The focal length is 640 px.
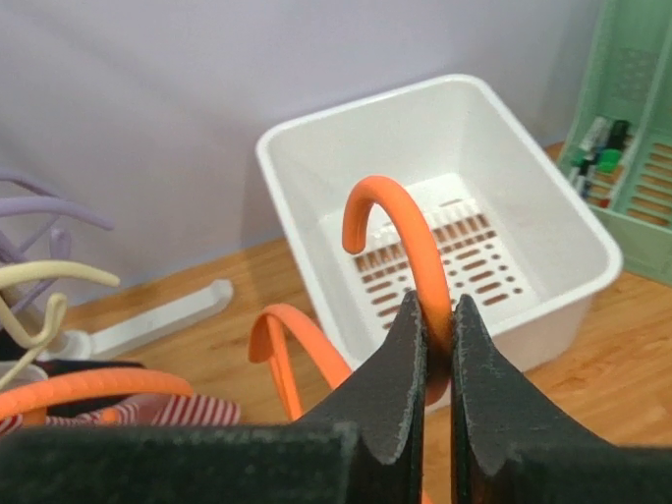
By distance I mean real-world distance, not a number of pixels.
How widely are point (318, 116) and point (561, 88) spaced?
357mm

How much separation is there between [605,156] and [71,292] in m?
0.718

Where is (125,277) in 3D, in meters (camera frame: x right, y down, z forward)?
(-0.255, 0.031, 0.844)

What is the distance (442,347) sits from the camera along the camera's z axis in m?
0.109

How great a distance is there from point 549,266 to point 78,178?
0.518 m

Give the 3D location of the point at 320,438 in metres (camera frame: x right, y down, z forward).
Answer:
(-0.001, 0.010, 0.035)

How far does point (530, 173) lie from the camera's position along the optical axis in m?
0.673

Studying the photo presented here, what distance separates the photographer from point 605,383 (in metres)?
0.658

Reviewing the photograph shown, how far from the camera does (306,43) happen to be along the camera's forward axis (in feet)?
2.261

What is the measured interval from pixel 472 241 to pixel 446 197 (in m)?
0.079

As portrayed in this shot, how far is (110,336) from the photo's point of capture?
2.576 feet

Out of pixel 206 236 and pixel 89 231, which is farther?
pixel 206 236

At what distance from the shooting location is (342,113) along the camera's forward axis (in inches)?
29.27

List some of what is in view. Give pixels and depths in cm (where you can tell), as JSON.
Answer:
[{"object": "orange hanger", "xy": [425, 255]}, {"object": "white bin", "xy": [553, 313], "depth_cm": 55.8}]

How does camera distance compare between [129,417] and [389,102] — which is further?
[389,102]

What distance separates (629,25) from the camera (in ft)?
2.505

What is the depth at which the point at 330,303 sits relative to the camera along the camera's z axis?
2.007 ft

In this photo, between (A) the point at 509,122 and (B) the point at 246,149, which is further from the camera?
(B) the point at 246,149
